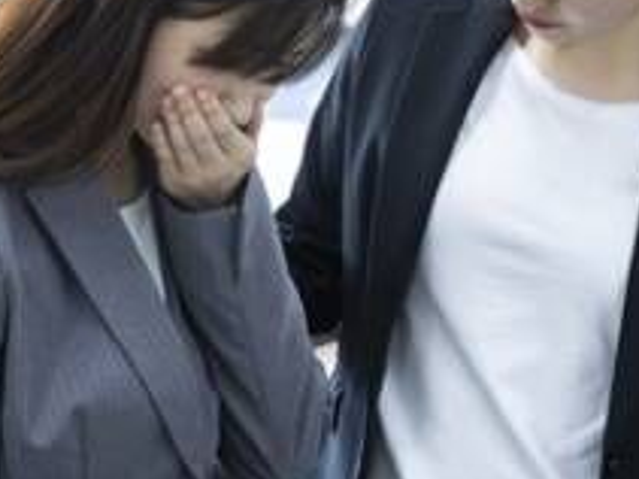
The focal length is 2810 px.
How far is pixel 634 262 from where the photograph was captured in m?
2.09

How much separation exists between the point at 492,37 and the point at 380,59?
0.09 metres

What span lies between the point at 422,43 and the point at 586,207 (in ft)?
0.62

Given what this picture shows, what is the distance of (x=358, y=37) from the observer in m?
2.24

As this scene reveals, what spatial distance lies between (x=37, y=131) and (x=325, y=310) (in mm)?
497

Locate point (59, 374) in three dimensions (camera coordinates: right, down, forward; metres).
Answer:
(-0.16, 0.09, 1.78)

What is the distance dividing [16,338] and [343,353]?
1.59 feet

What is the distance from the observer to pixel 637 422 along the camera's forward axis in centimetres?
209

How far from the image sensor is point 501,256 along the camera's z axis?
2.12 m

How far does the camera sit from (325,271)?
2229mm

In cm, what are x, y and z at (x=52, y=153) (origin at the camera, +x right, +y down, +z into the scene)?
(-17, -5, 177)

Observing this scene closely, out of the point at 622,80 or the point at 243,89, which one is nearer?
the point at 243,89

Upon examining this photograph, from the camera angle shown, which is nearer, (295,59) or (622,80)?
(295,59)

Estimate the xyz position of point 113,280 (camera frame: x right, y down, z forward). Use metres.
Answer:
(-0.13, 0.03, 1.81)

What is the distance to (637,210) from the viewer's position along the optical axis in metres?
2.12

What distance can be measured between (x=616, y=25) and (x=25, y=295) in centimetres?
56

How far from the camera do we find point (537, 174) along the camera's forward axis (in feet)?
7.01

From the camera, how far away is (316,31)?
181cm

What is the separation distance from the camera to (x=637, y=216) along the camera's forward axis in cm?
211

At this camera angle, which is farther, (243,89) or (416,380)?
(416,380)

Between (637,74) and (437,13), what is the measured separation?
166 mm
